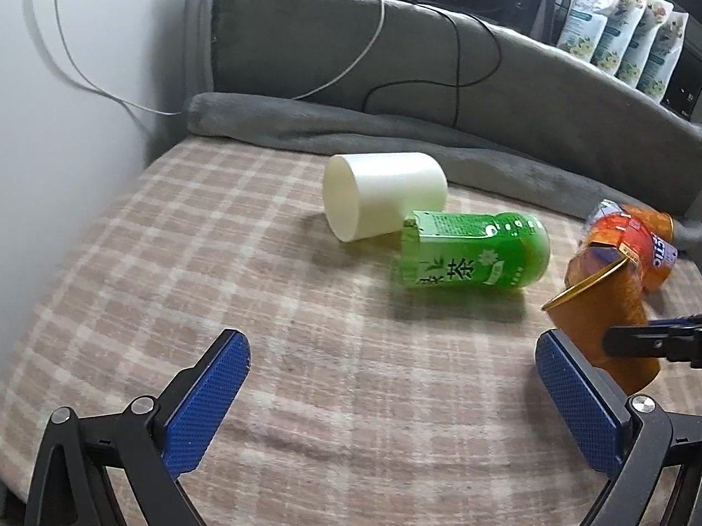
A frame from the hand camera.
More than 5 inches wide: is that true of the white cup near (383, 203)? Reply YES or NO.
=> NO
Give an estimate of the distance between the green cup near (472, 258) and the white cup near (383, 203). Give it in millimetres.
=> approx. 78 millimetres
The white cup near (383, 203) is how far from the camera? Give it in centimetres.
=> approx. 25.9 centimetres
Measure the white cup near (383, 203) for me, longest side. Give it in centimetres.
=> approx. 10.8 centimetres
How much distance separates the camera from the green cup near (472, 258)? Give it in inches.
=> approx. 9.5 inches
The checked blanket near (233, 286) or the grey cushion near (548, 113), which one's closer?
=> the checked blanket
